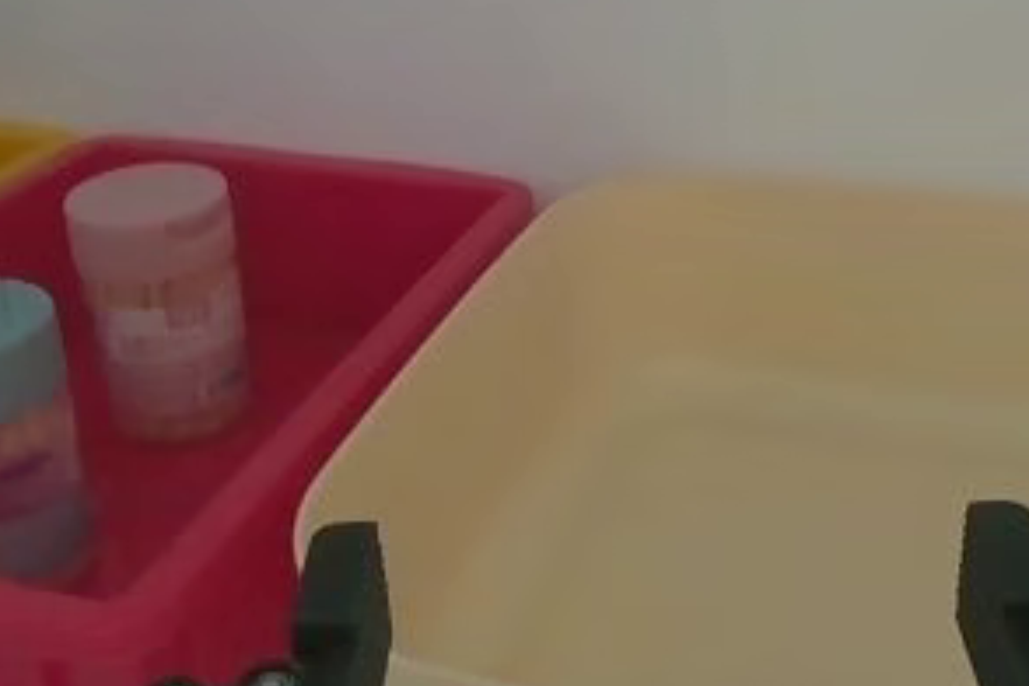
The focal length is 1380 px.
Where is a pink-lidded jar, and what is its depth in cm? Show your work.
Location: (148, 229)
Opposite edges: (140, 164), (186, 440)
Size in pixels = √((186 − 140)² + (440 − 164)²) = 280 px
Physical size ≈ 8.9 cm
Distance from the camera = focal length × physical size / size in pixels = 1380 × 8.9 / 280 = 43.9 cm
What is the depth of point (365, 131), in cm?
49.2
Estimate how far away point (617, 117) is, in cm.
46.4
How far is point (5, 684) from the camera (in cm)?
28.8
